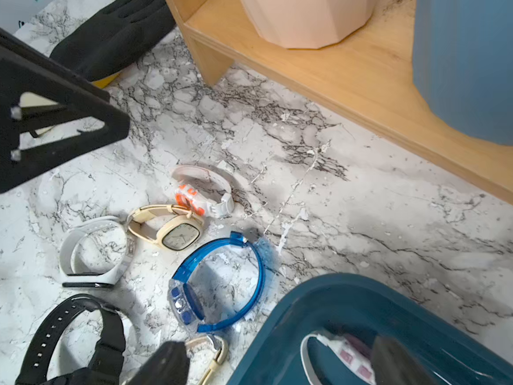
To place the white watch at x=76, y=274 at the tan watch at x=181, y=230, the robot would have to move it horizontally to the right in the image.
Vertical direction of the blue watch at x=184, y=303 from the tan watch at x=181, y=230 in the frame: down
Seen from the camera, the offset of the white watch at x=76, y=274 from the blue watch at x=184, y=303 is 4 inches left, 0 inches up and 2 inches forward.
